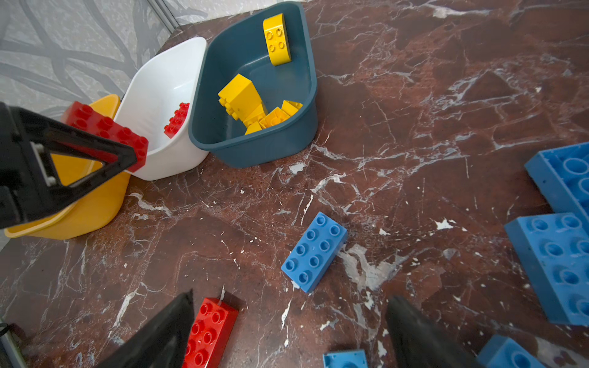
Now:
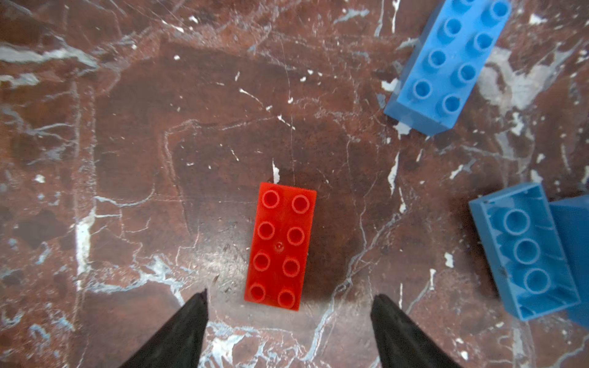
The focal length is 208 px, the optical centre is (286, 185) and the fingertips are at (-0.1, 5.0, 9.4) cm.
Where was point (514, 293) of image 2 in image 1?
out of view
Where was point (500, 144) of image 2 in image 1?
[356, 312]
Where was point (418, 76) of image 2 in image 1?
[293, 256]
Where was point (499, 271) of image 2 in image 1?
out of view
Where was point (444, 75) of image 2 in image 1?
[306, 258]
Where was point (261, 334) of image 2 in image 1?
out of view
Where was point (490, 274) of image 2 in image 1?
out of view
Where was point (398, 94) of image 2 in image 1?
[283, 263]
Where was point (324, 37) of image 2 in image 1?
[266, 221]
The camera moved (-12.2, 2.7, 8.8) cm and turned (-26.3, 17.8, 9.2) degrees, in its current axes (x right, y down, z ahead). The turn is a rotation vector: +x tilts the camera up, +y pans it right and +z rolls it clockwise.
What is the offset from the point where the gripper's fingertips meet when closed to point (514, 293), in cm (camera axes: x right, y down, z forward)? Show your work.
Same point in image 1: out of view, so can't triangulate
Depth ≈ 11.2 cm
Right of the camera ≈ 12.3 cm
Down from the camera ≈ 5.5 cm
Offset = (right, down, depth) - fingertips = (12.3, 5.5, 11.2) - (-0.1, 5.0, 9.4) = (12.4, 0.5, 1.8) cm
Would closing now pinch that exact spot? no
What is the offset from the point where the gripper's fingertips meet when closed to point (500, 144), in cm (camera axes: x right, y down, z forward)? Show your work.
Same point in image 1: (356, 312)
Lens distortion: small
Without the rotation = (356, 312) rotated by (26.3, -17.8, -9.2) degrees = (292, 195)
Parallax in x = 292 - 500 = -208 px
Pixels from centre = 292 - 286 = 6 px
Depth = (focal length * move right - pixels from centre * move ahead) / parallax = (208 * (-12.2) - 6 * 8.8) / (-208) = (-2537.6 - 52.8) / (-208) = -2590.4 / (-208) = 12.5 cm
Right of the camera ≈ 12.9 cm
Down from the camera ≈ -2.3 cm
Offset = (right, down, depth) - fingertips = (12.9, -2.3, 12.5) - (-0.1, 5.0, 9.4) = (13.0, -7.3, 3.1) cm
Would closing now pinch that exact spot? no
